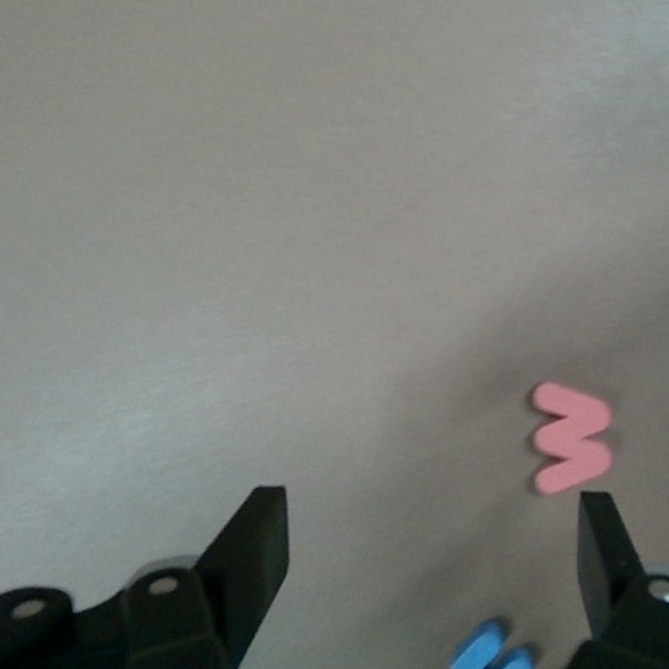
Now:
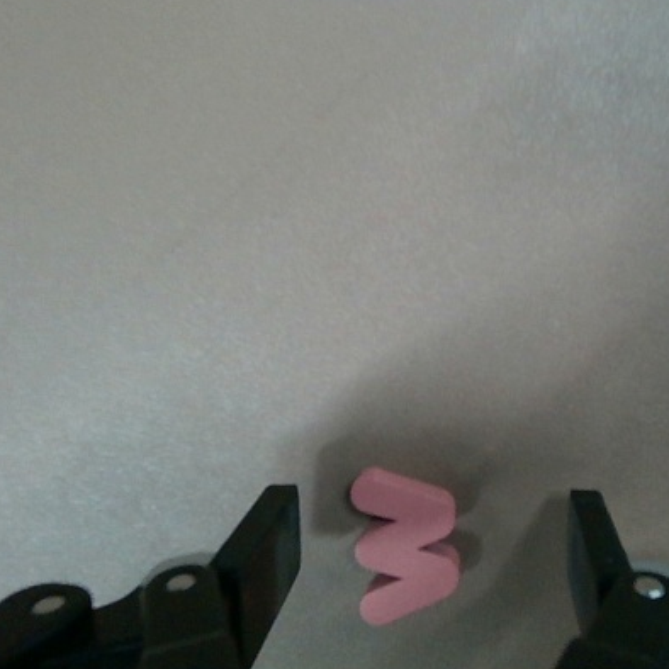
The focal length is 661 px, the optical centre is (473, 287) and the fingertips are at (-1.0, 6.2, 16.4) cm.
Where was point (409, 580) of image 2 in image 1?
[575, 460]
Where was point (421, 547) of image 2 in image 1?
[584, 437]
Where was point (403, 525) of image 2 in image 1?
[571, 421]
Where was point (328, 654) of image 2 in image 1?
[506, 519]
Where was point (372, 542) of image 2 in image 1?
[547, 432]
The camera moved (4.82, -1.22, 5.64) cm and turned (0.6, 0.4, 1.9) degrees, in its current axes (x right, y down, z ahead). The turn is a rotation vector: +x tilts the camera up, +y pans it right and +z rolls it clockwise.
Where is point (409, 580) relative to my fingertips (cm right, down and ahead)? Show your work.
Match in image 1: (575, 460)
Lens distortion: small
Corrected for the turn = (575, 460) rotated by (-0.6, -0.4, -1.9) degrees = (576, 464)
Parallax in x = 576 − 409 = 167 px
Pixels from centre = 576 − 473 = 103 px
Depth = (focal length × move right − pixels from centre × move ahead) / parallax = (661 × 4.82 − 103 × 5.64) / 167 = (3186.02 − 580.92) / 167 = 2605.1 / 167 = 15.6 cm
Right of the camera = (x − centre x) × depth / focal length = (409 − 473) × 15.6 / 661 = -1.5 cm
Down from the camera = (y − centre y) × depth / focal length = (580 − 287) × 15.6 / 661 = 6.9 cm
From the fingertips = (right, down, depth) − fingertips = (-1.5, 6.9, 15.6) − (-1.0, 6.2, 16.4) = (-0.5, 0.7, -0.8) cm
Would closing now pinch that exact spot? yes
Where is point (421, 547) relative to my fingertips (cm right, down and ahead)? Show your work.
Match in image 1: (584, 437)
Lens distortion: small
Corrected for the turn = (584, 437) rotated by (-0.6, -0.4, -1.9) degrees = (585, 440)
Parallax in x = 585 − 421 = 164 px
Pixels from centre = 585 − 473 = 112 px
Depth = (focal length × move right − pixels from centre × move ahead) / parallax = (661 × 4.82 − 112 × 5.64) / 164 = (3186.02 − 631.68) / 164 = 2554.34 / 164 = 15.6 cm
Right of the camera = (x − centre x) × depth / focal length = (421 − 473) × 15.6 / 661 = -1.2 cm
Down from the camera = (y − centre y) × depth / focal length = (547 − 287) × 15.6 / 661 = 6.1 cm
From the fingertips = (right, down, depth) − fingertips = (-1.2, 6.1, 15.6) − (-1.0, 6.2, 16.4) = (-0.2, -0.1, -0.8) cm
Would closing now pinch that exact spot? yes
